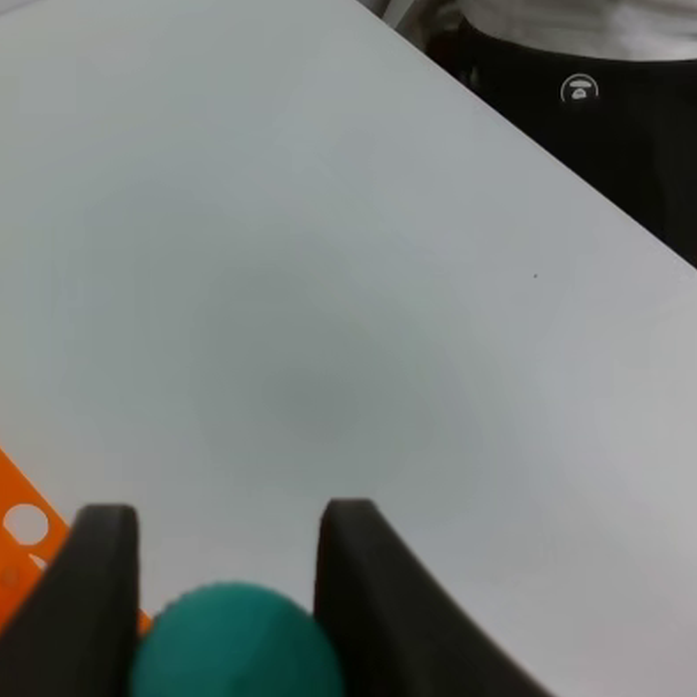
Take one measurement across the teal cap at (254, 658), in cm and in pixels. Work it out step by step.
Real size ≈ 1.8 cm
Edge pixels: (137, 658), (335, 658)
Size in pixels = 335 − 137 = 198 px
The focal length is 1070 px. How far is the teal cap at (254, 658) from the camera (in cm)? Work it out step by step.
Distance = focal length × real size ÷ size in pixels = 1070 × 1.8 ÷ 198 = 9.7 cm
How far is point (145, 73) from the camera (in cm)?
55.7
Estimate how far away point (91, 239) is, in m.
0.475
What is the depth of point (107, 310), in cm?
45.2
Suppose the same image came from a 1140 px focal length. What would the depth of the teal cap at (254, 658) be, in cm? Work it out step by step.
Distance = focal length × real size ÷ size in pixels = 1140 × 1.8 ÷ 198 = 10.4 cm
